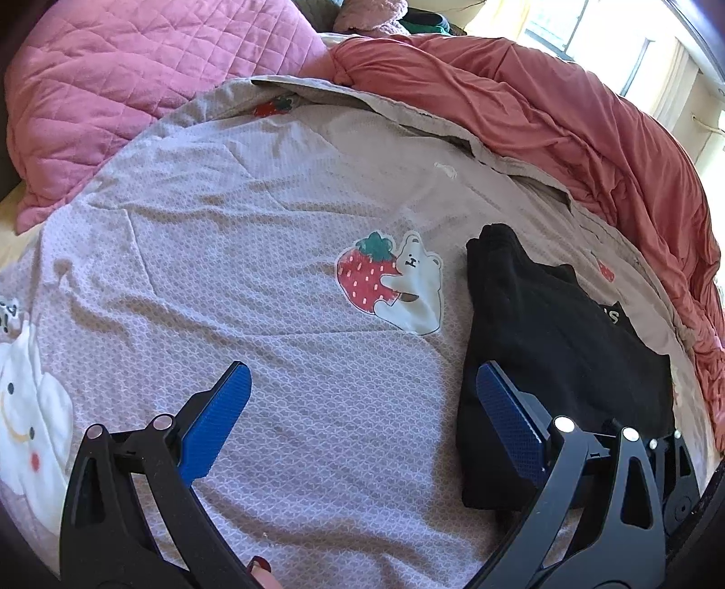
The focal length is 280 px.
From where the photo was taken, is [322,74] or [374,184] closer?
[374,184]

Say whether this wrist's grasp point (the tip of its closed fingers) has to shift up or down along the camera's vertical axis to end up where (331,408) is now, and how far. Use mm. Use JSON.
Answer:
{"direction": "down", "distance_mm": 26}

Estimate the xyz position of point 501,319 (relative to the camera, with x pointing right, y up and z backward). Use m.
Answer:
(0.098, -0.021, -0.179)

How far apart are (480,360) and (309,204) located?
179mm

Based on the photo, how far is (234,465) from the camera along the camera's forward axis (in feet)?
0.323

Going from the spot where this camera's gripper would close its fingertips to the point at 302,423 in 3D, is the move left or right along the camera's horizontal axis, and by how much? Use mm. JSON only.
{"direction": "left", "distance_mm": 29}

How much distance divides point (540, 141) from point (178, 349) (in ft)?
2.031

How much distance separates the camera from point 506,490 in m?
0.103

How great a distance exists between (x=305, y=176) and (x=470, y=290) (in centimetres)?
18.3

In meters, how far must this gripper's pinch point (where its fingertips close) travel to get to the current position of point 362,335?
0.039

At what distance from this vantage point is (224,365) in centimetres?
13.1

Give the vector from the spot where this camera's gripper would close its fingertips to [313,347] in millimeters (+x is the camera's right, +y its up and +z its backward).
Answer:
(-27, 2, -24)

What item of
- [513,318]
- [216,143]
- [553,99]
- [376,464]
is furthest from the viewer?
[553,99]

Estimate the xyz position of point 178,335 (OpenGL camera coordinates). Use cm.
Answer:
(-10.3, -2.6, -13.0)

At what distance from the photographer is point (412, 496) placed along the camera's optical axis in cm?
11.0

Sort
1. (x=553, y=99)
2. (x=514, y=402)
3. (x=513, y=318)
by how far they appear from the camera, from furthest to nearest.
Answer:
(x=553, y=99), (x=513, y=318), (x=514, y=402)

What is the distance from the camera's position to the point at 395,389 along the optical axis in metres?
0.151

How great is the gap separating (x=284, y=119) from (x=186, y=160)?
0.145 metres

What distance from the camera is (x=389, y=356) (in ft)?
0.539

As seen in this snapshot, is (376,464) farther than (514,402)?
Yes

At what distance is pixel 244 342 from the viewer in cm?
14.2

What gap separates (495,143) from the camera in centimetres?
40.9

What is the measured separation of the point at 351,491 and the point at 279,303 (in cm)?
11.5

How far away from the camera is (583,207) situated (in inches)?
16.78

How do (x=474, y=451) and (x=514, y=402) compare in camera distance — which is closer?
(x=514, y=402)

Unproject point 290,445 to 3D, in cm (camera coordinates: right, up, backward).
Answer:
(-3.4, -7.4, -11.4)

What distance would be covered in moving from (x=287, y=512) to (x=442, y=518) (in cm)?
7.8
